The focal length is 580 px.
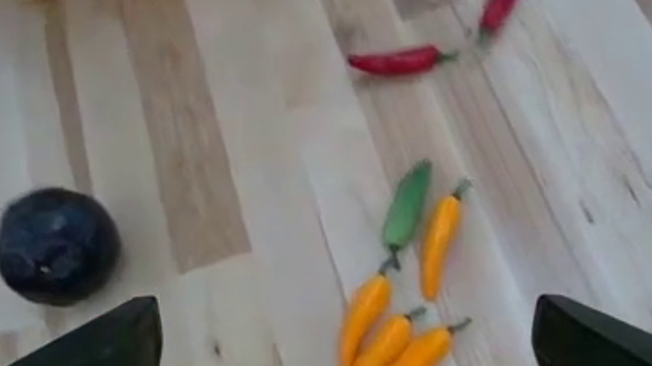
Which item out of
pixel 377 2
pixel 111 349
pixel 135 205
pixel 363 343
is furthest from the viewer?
pixel 377 2

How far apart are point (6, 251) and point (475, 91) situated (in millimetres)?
278

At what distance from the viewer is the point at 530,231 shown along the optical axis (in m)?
0.315

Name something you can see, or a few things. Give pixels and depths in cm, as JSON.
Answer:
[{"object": "orange chillies", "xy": [395, 329], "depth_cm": 29.5}]

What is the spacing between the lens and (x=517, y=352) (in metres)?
0.293

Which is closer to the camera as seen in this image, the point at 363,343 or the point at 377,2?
the point at 363,343

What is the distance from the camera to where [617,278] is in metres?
0.301

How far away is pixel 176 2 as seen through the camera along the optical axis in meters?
0.409

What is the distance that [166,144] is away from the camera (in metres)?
0.367

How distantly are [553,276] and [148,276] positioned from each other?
0.226 metres

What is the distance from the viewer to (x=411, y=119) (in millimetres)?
350

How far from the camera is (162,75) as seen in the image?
0.388 m

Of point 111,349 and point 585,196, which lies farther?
point 585,196

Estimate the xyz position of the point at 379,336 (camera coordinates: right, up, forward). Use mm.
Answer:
(27, -79, 295)

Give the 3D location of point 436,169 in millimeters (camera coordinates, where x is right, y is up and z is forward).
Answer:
(62, 7, 337)

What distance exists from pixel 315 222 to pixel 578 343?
246 millimetres

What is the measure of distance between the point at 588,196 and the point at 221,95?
22.6cm

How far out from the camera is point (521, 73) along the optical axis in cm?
35.2
